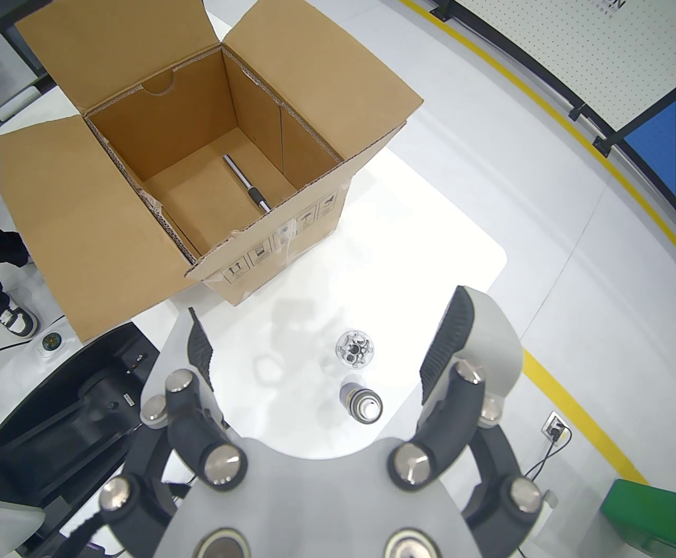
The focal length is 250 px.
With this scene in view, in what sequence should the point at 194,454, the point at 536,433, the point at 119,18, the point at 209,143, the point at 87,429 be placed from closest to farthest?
the point at 194,454, the point at 119,18, the point at 209,143, the point at 87,429, the point at 536,433

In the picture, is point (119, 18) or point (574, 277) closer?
point (119, 18)

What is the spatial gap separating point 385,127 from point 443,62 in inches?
72.34

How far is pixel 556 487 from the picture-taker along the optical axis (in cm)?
100.6

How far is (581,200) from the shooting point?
141.1 centimetres

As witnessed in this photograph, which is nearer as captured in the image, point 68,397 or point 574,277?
point 68,397

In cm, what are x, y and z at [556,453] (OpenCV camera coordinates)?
(100.3, 77.4, 104.2)

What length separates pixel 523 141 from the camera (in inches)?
57.57

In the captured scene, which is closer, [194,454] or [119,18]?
[194,454]

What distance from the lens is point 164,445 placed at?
0.257ft

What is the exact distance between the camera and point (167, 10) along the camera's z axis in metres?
0.318

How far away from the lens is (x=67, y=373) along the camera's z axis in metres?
0.645

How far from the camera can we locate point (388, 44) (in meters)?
1.523

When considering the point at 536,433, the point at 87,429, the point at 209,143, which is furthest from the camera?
the point at 536,433

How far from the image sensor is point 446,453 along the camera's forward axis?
0.062 meters

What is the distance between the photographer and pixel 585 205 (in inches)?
55.23

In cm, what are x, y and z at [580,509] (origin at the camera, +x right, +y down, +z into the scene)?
(112.2, 103.2, 98.9)

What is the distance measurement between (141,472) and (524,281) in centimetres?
153.2

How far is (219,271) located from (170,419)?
224mm

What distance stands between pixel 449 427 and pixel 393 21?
2378 mm

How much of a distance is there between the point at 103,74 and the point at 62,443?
860 mm

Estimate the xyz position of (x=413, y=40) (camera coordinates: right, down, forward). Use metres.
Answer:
(0.550, -1.565, 1.566)

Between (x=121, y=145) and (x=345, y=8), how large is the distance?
6.665 ft
